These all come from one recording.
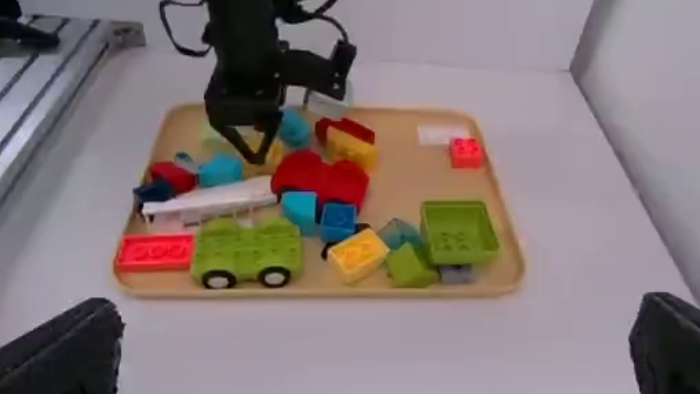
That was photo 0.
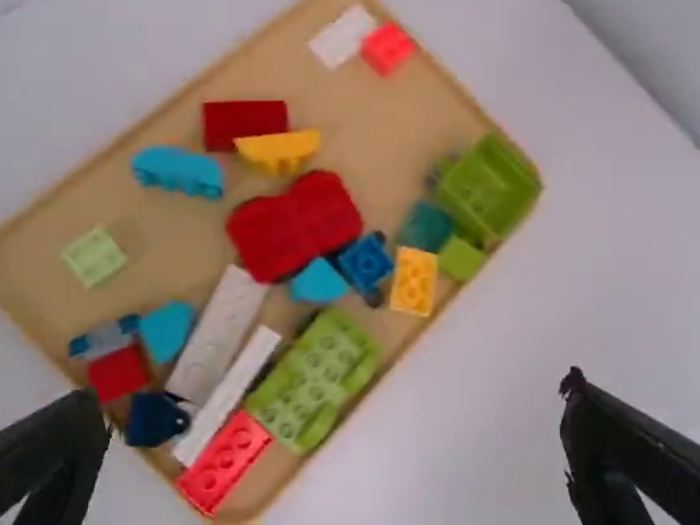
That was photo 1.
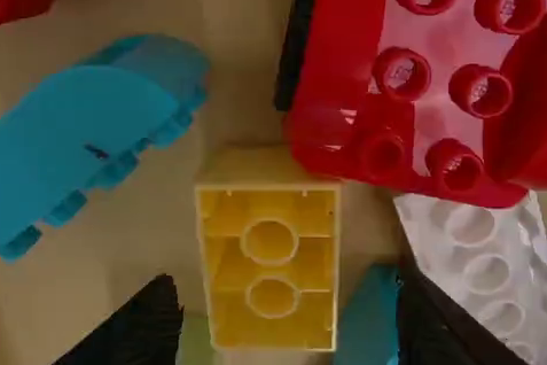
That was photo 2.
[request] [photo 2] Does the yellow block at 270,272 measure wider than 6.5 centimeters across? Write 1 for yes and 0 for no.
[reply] 0
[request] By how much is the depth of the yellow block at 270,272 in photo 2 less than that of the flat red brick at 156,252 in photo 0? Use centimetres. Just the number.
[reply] 38.3
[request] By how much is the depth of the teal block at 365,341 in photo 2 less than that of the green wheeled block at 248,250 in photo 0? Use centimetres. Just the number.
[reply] 36.7
